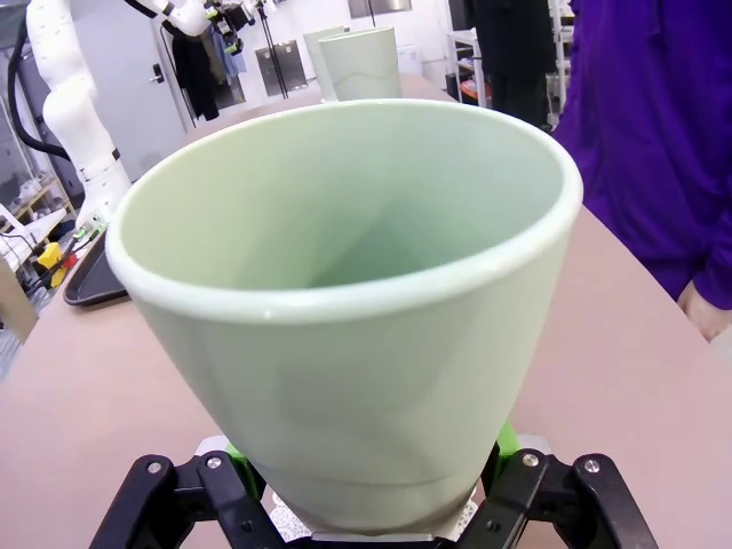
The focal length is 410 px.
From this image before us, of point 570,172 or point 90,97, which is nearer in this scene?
point 570,172

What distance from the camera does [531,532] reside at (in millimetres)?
147

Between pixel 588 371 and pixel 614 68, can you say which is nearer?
pixel 588 371

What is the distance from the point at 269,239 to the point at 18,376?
1.272 feet

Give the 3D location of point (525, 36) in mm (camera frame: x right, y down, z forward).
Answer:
(843, -1338, 1844)

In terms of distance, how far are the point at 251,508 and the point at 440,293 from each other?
0.067 m

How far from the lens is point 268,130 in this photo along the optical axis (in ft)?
0.338

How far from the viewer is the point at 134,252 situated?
0.225 feet

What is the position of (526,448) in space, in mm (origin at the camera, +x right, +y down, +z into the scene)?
(42, 44, 100)

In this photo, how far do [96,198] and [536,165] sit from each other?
98.3 cm

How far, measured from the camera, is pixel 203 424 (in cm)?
22.9

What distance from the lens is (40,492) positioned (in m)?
0.197

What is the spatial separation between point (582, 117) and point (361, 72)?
0.320 meters

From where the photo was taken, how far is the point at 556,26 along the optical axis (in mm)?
2351

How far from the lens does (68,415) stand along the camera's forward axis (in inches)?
9.96

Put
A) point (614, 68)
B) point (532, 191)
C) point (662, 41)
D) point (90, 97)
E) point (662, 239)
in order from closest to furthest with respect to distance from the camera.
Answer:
point (532, 191) < point (662, 41) < point (614, 68) < point (662, 239) < point (90, 97)

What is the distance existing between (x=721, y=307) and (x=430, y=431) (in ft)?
1.639

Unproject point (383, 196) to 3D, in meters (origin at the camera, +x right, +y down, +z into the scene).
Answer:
(0.004, -0.025, 0.114)

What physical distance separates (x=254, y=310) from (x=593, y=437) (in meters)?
0.192

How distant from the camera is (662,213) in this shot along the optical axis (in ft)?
1.318

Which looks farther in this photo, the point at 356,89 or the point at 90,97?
the point at 90,97

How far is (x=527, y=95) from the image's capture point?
7.152ft

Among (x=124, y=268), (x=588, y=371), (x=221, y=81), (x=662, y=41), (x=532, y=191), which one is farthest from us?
(x=221, y=81)
